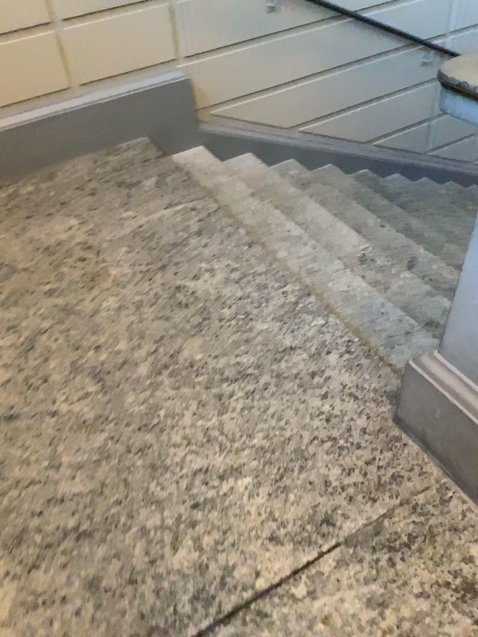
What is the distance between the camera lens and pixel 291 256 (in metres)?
2.33

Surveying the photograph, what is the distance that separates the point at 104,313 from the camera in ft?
6.47

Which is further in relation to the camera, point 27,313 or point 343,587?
point 27,313

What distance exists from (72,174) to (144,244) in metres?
0.78

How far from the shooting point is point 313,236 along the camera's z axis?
2613 millimetres

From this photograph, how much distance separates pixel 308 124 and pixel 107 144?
4.62 ft

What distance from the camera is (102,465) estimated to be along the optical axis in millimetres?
1513

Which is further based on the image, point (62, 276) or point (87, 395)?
point (62, 276)

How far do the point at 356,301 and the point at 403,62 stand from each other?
7.75 feet

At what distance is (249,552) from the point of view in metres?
1.30

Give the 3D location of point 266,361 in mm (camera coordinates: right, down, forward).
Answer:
(94, 162, 1748)

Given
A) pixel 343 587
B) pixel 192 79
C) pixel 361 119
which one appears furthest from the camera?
pixel 361 119

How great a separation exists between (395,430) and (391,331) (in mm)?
577

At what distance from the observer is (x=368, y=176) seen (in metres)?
3.95

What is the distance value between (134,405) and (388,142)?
3.20 metres

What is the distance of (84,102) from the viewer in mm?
2732

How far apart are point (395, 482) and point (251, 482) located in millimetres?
382

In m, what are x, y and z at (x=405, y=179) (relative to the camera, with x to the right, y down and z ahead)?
(1.34, -1.06, 4.24)

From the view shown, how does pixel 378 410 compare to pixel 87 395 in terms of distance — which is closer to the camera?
pixel 378 410

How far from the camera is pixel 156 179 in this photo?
2.67 meters

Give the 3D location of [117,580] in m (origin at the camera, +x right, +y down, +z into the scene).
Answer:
(-0.29, 0.65, 1.28)

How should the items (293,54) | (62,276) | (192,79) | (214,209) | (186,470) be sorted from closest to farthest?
(186,470) < (62,276) < (214,209) < (192,79) < (293,54)

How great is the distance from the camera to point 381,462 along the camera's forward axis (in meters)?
1.44
